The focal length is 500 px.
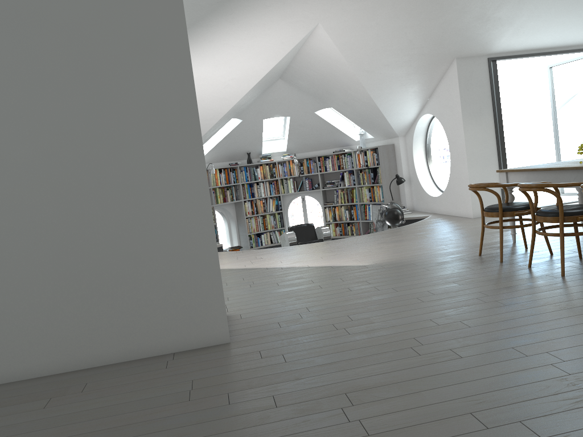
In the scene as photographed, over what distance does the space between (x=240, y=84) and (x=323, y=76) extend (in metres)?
1.71

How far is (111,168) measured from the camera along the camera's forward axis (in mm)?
3158

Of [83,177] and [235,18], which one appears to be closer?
[83,177]

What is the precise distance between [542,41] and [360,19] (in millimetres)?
3181

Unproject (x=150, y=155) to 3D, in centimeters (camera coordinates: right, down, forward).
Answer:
(-89, -30, 319)

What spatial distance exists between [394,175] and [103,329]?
7836 millimetres

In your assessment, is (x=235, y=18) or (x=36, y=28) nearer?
(x=36, y=28)

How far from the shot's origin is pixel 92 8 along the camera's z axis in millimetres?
3101

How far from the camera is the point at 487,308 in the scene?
132 inches

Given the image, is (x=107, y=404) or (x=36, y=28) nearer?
(x=107, y=404)

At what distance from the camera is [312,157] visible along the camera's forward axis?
11.8m

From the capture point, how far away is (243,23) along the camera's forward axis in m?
6.06

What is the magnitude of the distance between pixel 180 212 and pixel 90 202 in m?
0.55

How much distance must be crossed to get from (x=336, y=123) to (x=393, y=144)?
4.49ft

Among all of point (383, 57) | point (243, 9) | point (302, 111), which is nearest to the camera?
point (243, 9)

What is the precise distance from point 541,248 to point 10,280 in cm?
458

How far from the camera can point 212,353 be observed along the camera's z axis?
3.17 m

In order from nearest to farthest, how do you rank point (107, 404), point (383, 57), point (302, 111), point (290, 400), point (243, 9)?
point (290, 400) → point (107, 404) → point (243, 9) → point (383, 57) → point (302, 111)

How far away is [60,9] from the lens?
3.07 metres

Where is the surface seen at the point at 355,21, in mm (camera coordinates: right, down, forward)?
(814, -2308, 6416)

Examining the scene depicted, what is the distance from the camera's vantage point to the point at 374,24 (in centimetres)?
653

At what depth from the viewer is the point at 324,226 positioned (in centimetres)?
954

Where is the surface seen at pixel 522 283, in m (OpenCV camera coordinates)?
(1.76, 0.61, 3.84)
